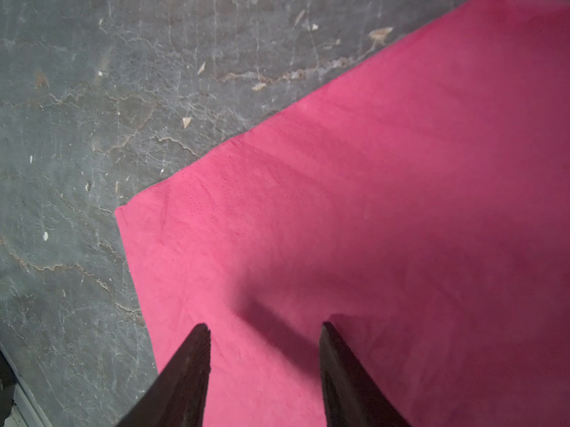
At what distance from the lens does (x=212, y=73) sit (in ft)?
0.35

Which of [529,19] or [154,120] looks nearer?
[529,19]

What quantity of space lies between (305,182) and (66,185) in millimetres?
179

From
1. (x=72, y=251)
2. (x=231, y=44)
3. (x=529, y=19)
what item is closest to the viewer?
(x=529, y=19)

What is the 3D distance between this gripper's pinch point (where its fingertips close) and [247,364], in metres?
0.03

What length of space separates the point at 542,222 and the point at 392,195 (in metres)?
0.04

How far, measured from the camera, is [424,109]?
0.08 meters

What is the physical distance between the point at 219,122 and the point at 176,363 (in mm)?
91

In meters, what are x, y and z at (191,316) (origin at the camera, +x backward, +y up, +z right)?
(-0.124, -0.051, -0.050)

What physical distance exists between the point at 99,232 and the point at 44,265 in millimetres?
85

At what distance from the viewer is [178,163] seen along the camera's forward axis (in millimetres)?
120

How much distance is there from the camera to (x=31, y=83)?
0.17m

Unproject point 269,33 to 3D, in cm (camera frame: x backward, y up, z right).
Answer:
(-9.6, 7.0, -0.7)

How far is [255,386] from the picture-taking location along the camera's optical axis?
0.11 m

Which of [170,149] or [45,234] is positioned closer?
[170,149]

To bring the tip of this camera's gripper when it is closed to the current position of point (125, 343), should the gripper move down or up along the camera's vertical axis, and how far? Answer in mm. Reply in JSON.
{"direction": "down", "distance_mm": 33}

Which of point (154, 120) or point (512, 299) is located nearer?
point (512, 299)

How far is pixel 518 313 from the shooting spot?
0.08 m

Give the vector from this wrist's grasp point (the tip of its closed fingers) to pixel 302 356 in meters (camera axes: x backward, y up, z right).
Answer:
(-0.007, -0.009, 0.017)

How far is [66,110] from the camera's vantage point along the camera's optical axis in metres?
0.15

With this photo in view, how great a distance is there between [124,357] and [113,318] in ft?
0.08

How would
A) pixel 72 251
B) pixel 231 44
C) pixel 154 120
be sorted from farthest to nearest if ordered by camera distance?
1. pixel 72 251
2. pixel 154 120
3. pixel 231 44

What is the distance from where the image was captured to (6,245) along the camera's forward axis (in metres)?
0.21

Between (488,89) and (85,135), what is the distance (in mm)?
206

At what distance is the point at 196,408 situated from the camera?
81 millimetres

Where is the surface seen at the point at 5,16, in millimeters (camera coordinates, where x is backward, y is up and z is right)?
(-172, 153, -232)

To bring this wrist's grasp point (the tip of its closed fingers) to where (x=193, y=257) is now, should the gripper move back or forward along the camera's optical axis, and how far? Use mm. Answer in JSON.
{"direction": "forward", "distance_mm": 23}
